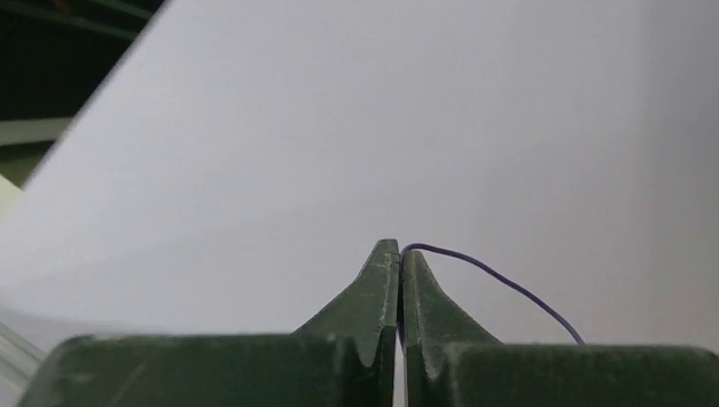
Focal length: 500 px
Query: Give me the range from the camera to the spot at pixel (x=343, y=99). Measure in cm. Reply in plain English.
Result: I'd say 57.9 centimeters.
Query: Distance between the spot at pixel (x=312, y=71) and the spot at pixel (x=608, y=142) please
Measure in cm. Reply in plain English.
Result: Roughly 36.2 centimeters in a straight line.
Query: In three-dimensional space, how far apart are the spot at pixel (x=343, y=99) and the spot at pixel (x=387, y=162)? Measure in cm. Reply in plain English.
Result: My estimate is 8.9 centimeters.
Query: The spot at pixel (x=639, y=250) is how far from the camera? Measure in cm. Reply in plain English.
Result: It's about 59.4 centimeters away.
Query: Less than 30 centimeters between the lens and the spot at pixel (x=435, y=107)? True or false?
Result: false
Query: Depth estimate for the spot at pixel (x=608, y=142), please. Measure in cm. Reply in plain English.
Result: Around 57.0 centimeters.
